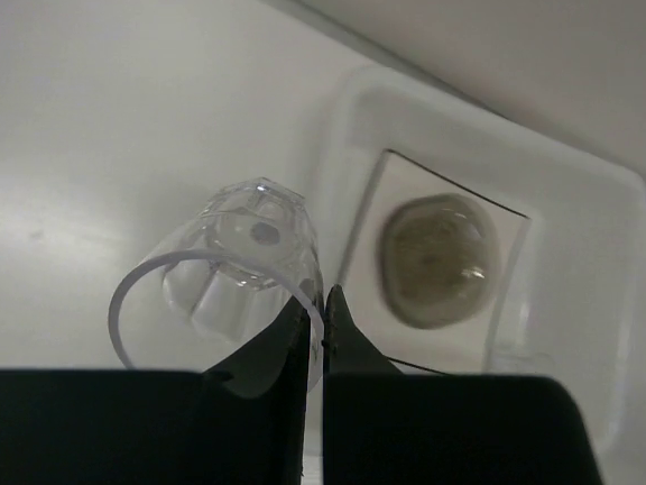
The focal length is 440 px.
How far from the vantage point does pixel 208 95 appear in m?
0.417

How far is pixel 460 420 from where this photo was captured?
1.24 inches

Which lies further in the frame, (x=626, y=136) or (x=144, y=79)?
(x=626, y=136)

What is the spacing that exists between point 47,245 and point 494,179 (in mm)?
473

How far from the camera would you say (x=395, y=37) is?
0.474 meters

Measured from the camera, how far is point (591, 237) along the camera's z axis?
0.532 m

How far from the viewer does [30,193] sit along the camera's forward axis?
1.201 feet

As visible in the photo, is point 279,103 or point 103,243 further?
point 279,103

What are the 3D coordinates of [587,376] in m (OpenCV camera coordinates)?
(0.294, 0.149, 0.477)

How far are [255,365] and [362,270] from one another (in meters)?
0.386

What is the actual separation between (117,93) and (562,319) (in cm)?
54.1

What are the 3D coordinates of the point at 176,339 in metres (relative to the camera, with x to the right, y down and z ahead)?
(-0.111, 0.074, 0.339)

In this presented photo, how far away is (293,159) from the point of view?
449 millimetres

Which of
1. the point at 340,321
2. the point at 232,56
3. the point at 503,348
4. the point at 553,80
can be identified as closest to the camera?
the point at 340,321

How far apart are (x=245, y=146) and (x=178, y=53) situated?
0.333ft

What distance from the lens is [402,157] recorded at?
0.477m

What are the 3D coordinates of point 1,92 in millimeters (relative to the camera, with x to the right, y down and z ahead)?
(-257, -120, 358)

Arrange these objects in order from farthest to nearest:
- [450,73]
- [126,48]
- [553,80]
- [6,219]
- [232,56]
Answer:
[450,73]
[553,80]
[232,56]
[126,48]
[6,219]

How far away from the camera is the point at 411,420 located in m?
0.032

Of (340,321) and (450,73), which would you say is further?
(450,73)

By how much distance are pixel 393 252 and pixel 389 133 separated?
0.127m

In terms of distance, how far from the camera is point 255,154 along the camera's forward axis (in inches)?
17.10

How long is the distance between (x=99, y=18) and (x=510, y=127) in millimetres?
403
